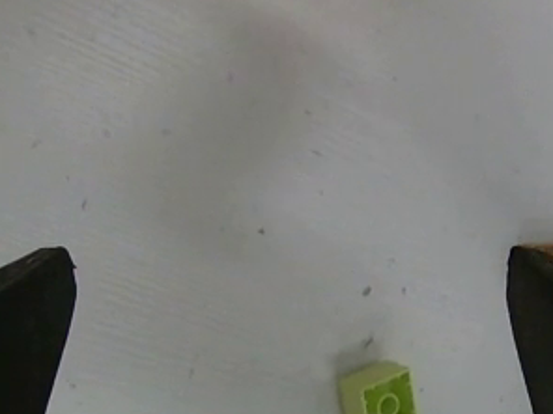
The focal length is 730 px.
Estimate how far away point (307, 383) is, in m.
0.366
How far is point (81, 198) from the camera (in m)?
0.305
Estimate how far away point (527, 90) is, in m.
0.443
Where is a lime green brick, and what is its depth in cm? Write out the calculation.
Position in the image: (376, 392)
Edges: (344, 410), (414, 396)
Size in the image = √((414 − 344)² + (410 − 396)²) = 71 px
Physical size ≈ 3.7 cm
Depth = focal length × physical size / size in the image = 730 × 3.7 / 71 = 38.0 cm
